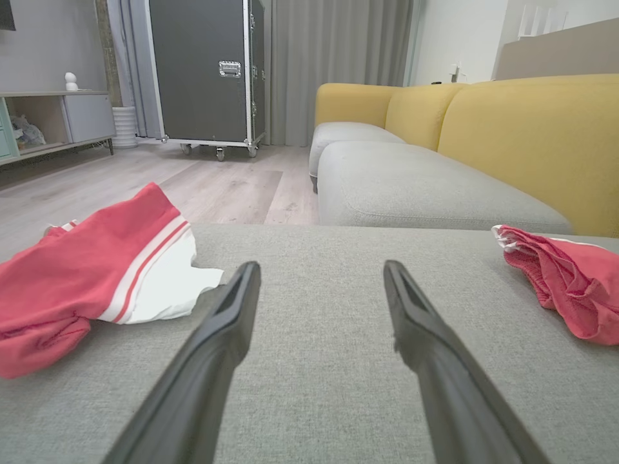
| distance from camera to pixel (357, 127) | 230 cm |
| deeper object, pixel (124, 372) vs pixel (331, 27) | pixel (331, 27) |
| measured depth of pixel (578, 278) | 27 cm |
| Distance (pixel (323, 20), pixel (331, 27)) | 11 cm |
